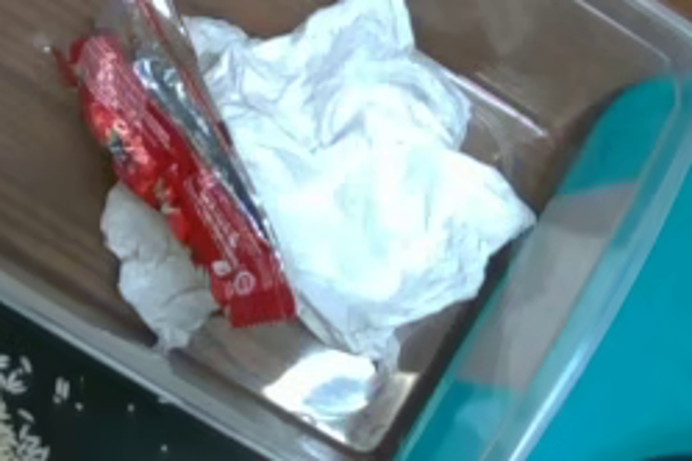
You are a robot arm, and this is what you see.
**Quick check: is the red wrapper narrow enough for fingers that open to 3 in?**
yes

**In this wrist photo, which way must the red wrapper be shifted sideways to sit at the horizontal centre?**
right

